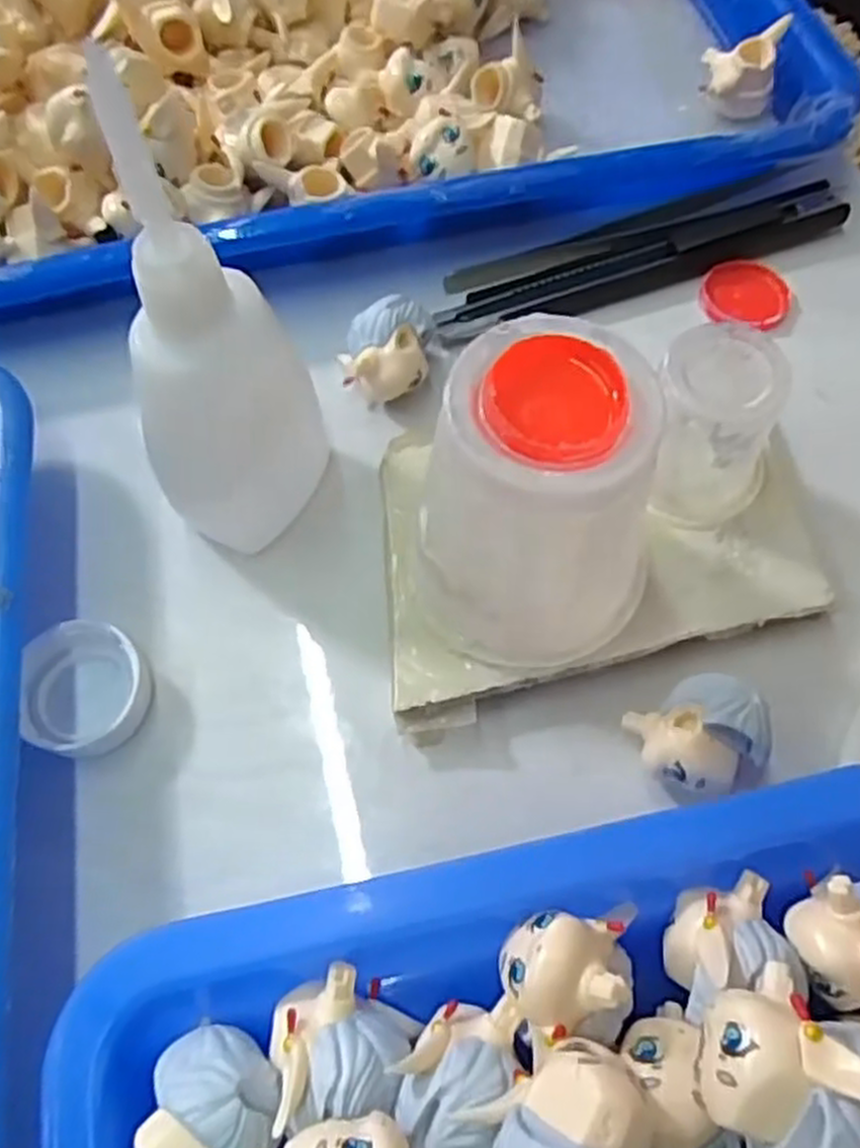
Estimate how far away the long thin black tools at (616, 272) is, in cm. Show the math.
Opposite edges: (433, 321), (847, 204)
Physical size: about 13.2 cm
Apparent size = sqrt((847 - 433)^2 + (321 - 204)^2) = 430 px
Focal length: about 800 px
Depth = focal length * physical size / apparent size = 800 * 13.2 / 430 = 24.6 cm
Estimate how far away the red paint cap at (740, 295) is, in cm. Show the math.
Opposite edges: (699, 297), (793, 297)
Physical size: about 2.8 cm
Apparent size = 793 - 699 = 94 px
Depth = focal length * physical size / apparent size = 800 * 2.8 / 94 = 23.8 cm
